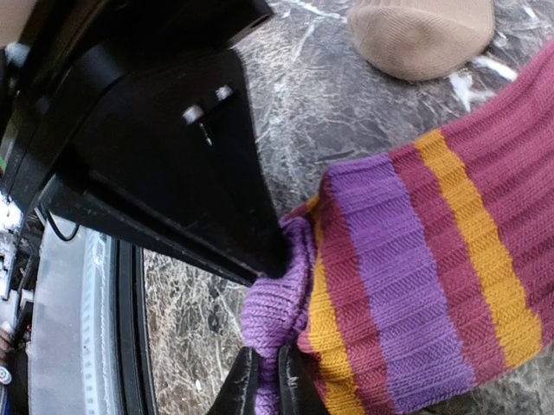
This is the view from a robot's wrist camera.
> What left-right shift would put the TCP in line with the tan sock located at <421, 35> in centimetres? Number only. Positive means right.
5.8
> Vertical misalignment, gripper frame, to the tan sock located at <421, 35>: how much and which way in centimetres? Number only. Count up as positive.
10.8
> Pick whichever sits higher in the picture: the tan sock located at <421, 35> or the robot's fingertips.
the tan sock located at <421, 35>
